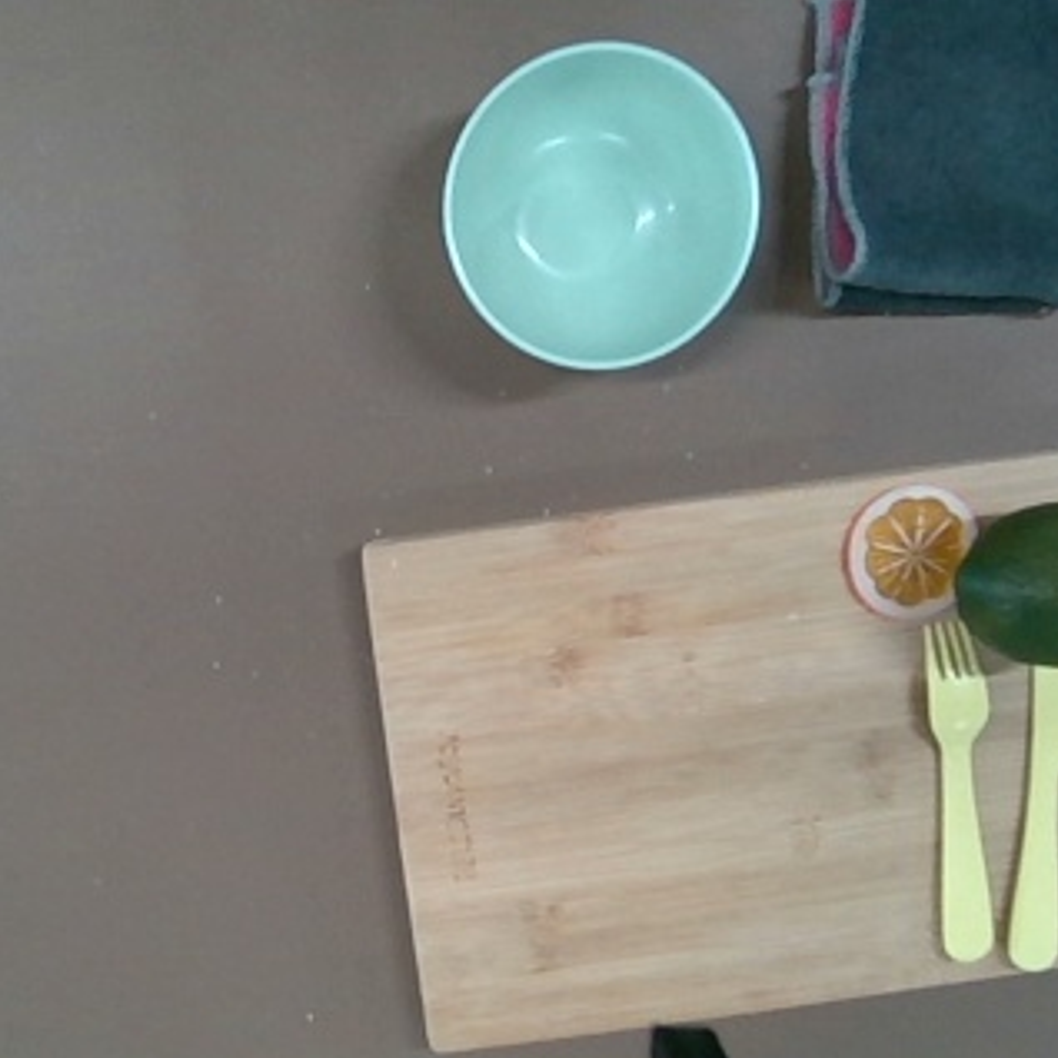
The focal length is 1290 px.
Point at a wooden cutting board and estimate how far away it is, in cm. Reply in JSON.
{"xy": [667, 756], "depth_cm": 56.6}
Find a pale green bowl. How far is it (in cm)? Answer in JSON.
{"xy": [600, 201], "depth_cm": 52.4}
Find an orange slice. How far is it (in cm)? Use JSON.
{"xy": [909, 540], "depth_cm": 54.6}
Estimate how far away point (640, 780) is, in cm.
56.8
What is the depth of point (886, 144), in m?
0.516
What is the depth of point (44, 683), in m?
0.571
